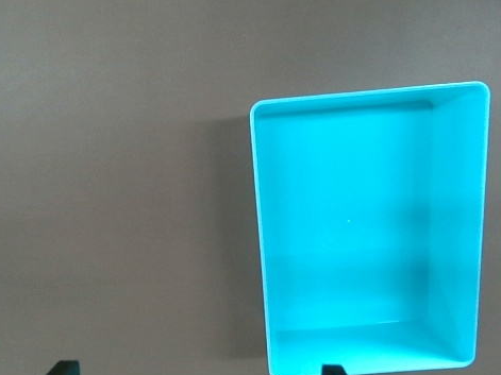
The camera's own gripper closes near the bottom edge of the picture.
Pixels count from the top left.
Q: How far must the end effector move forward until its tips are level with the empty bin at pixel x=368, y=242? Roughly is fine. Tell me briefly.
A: Around 383 millimetres to go.
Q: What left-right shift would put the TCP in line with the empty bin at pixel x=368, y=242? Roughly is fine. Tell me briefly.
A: That's 197 millimetres right.
